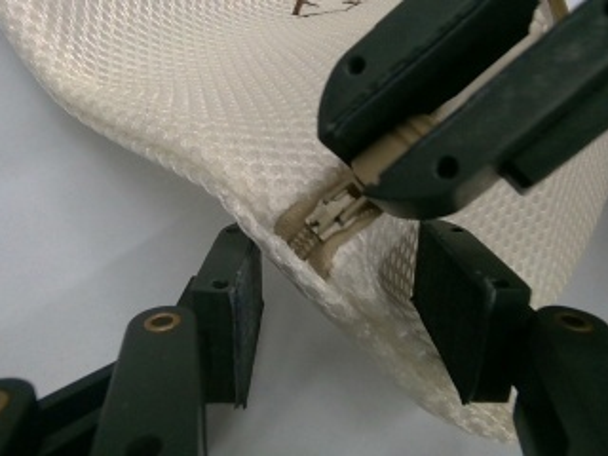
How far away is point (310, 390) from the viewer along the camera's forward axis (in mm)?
112

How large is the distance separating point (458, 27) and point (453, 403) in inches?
2.93

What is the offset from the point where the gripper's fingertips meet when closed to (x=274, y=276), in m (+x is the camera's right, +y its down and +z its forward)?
(-0.016, 0.007, 0.010)

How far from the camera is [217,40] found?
151 millimetres

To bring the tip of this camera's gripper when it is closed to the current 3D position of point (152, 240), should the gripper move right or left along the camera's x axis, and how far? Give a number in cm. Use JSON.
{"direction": "left", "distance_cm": 5.1}

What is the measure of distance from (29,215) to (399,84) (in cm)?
10.2

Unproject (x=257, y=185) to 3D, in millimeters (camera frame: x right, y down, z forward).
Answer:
(-9, -9, 83)

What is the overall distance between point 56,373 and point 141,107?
67 millimetres

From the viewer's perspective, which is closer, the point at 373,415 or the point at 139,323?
the point at 139,323

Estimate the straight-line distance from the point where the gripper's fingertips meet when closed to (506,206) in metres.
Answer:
0.069

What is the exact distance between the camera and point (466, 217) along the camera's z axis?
13.2cm

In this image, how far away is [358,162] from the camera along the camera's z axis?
0.228ft

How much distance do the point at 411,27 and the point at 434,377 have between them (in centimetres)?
7.0

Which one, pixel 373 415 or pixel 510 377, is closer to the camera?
pixel 510 377

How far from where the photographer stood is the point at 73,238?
111mm

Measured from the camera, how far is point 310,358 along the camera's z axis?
117 millimetres

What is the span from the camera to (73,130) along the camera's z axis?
12.5 cm

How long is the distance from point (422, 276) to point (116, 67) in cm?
10.6

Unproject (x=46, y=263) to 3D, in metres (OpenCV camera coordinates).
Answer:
(-0.067, 0.009, 0.105)

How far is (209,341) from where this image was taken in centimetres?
6.9

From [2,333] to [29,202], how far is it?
1.42 inches

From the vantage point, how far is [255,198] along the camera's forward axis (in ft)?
0.267

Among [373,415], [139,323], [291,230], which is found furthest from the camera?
[373,415]

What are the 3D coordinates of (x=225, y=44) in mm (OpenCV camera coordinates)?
(-29, -66, 148)

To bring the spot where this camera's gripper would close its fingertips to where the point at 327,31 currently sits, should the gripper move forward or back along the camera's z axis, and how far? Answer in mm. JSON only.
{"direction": "forward", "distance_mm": 53}

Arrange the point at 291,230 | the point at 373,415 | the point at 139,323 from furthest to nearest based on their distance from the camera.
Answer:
the point at 373,415, the point at 291,230, the point at 139,323

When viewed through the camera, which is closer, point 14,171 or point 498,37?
point 498,37
